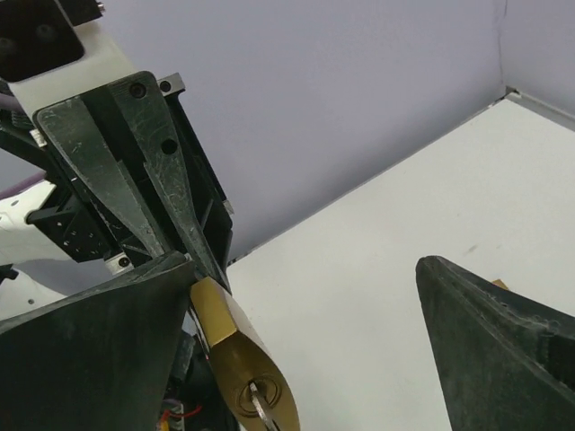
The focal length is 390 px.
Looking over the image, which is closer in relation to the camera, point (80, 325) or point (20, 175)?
point (80, 325)

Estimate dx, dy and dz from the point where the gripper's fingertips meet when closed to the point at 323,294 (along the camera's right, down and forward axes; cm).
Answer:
(5.6, 11.7, 50.4)

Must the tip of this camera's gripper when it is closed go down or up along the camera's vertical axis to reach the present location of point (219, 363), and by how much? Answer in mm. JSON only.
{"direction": "down", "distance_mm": 27}

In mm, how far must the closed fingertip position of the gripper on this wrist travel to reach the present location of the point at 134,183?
95

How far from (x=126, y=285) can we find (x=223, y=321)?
0.033m

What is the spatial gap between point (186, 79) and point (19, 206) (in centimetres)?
36.3

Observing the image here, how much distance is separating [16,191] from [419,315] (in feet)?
1.644

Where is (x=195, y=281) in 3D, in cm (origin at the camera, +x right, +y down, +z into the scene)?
(-3.5, 2.5, 15.2)

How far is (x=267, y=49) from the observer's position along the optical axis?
2.091 feet

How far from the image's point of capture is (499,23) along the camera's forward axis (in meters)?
0.697

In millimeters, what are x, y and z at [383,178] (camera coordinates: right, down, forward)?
(194, -75, 772)

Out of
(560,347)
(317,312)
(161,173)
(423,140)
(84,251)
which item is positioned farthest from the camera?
(423,140)

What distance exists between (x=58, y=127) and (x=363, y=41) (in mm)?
598

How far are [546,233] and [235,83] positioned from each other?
53.5 cm

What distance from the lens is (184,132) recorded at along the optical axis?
22.7 centimetres

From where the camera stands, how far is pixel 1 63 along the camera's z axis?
0.615 ft

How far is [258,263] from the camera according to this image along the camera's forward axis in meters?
0.784

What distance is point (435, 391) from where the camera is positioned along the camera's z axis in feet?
1.539

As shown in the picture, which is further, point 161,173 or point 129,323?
point 161,173

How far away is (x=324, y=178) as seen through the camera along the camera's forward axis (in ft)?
2.667

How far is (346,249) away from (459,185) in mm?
229

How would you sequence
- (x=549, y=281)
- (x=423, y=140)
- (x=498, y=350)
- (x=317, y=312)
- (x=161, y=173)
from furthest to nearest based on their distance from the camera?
(x=423, y=140), (x=317, y=312), (x=549, y=281), (x=161, y=173), (x=498, y=350)

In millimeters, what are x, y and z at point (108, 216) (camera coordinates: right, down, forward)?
(-94, 1, 208)

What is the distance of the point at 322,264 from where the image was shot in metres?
0.700

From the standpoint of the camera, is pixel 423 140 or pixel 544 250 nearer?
pixel 544 250

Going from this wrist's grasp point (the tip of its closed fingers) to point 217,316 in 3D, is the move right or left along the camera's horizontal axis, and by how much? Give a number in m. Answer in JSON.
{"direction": "left", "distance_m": 0.029}

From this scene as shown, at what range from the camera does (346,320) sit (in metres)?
0.599
